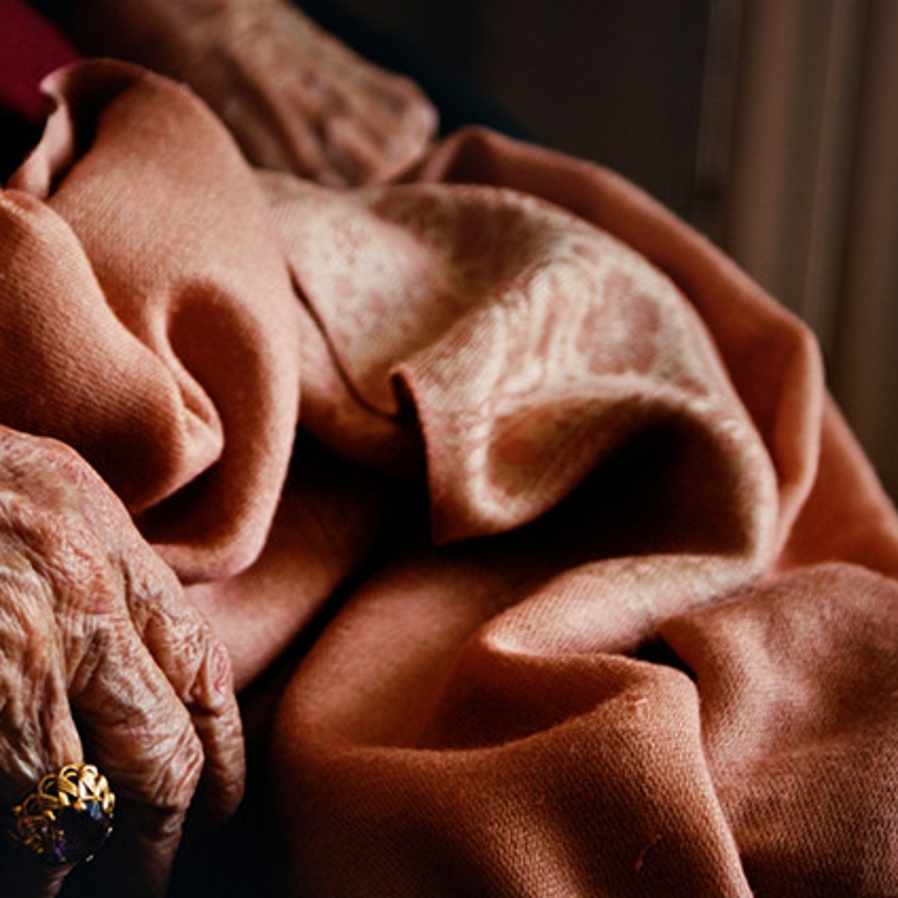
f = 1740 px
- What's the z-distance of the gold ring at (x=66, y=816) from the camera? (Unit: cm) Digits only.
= 29.3
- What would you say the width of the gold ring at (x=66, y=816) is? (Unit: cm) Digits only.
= 1.8
